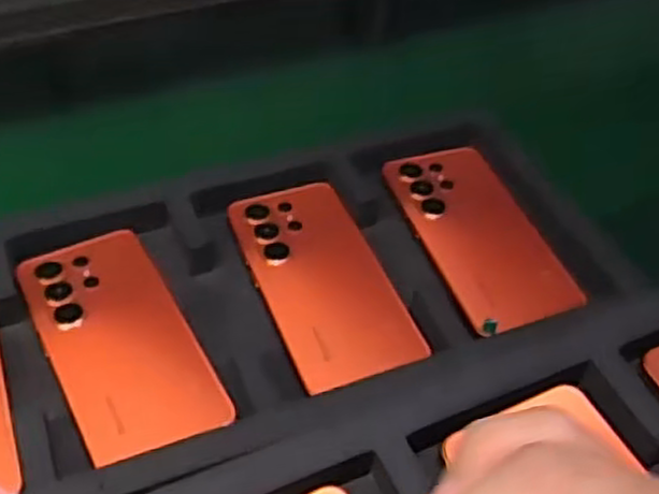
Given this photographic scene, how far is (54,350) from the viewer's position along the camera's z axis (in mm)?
462

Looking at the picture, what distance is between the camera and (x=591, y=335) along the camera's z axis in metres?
0.384

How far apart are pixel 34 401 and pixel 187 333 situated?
0.090 metres

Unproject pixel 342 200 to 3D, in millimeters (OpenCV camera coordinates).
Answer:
(9, -31, 548)

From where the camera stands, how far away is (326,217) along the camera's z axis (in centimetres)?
54.2

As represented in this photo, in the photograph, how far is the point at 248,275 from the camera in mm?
511

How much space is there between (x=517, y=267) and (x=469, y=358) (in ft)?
0.366

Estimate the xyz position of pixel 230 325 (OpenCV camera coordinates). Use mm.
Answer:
(-58, 47, 476)

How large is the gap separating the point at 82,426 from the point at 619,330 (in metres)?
0.279

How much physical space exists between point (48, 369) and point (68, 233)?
4.19 inches

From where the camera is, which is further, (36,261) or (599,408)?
(36,261)

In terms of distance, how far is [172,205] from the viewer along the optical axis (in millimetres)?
541

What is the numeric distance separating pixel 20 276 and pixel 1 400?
0.300 ft

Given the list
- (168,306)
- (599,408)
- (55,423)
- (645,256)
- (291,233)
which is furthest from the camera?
(645,256)

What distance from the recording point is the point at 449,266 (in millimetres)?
516

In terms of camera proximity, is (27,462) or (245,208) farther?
(245,208)

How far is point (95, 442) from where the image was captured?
1.375 ft

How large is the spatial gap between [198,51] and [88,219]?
4.469 ft

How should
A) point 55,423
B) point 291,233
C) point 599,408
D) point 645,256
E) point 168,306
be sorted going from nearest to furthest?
point 599,408, point 55,423, point 168,306, point 291,233, point 645,256

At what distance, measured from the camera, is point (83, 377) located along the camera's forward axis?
1.473 feet

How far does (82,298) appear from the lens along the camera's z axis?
487 millimetres

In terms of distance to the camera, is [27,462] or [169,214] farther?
[169,214]

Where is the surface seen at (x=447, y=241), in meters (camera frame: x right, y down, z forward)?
(0.078, -0.004, 0.531)
